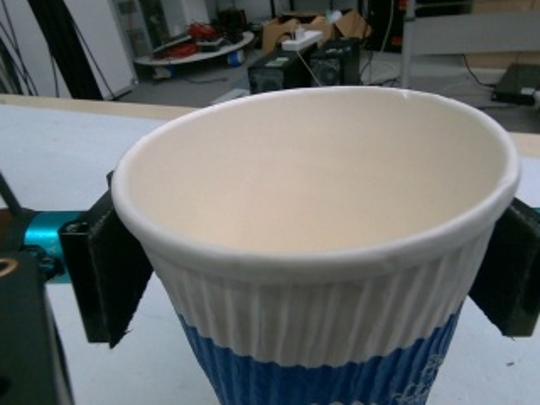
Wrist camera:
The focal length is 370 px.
Measure how far the surface at <525, 351> and the surface at <522, 297> are from each other. Roughly is fine. 97 millimeters
Which of the surface at <522, 297> and the surface at <112, 120> is the camera farther from? the surface at <112, 120>
What depth does the camera see the surface at <151, 76> at? Roughly is fine. 2872 millimeters
Need depth of the surface at <117, 110> from the camera. Roughly is fine. 458 millimeters
